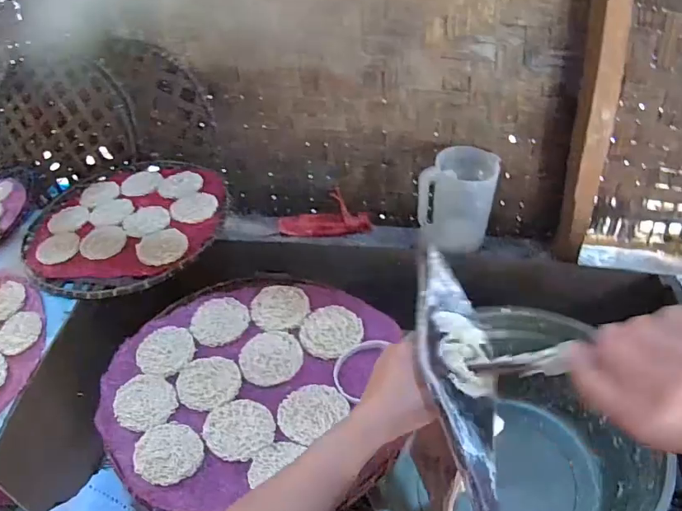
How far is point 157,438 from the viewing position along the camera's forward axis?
0.527 m

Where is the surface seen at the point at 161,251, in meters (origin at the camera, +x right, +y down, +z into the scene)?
(-0.272, -0.006, 0.733)

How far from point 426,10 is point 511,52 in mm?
150

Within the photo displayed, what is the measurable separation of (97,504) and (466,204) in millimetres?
795

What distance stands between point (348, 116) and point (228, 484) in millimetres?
635

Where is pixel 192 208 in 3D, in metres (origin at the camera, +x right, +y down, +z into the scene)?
(-0.248, -0.079, 0.820)

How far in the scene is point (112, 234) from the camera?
2.553 ft

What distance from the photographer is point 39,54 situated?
0.887 metres

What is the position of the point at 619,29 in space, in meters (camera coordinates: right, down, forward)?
(0.396, -0.322, 0.588)

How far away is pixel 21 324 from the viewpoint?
632 millimetres

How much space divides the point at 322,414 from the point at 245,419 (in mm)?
88

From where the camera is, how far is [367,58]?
2.587ft

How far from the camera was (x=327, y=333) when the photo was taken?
2.115 feet

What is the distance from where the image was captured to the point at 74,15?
82.6 centimetres

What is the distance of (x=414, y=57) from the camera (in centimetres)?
77.4

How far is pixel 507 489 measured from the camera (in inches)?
27.20
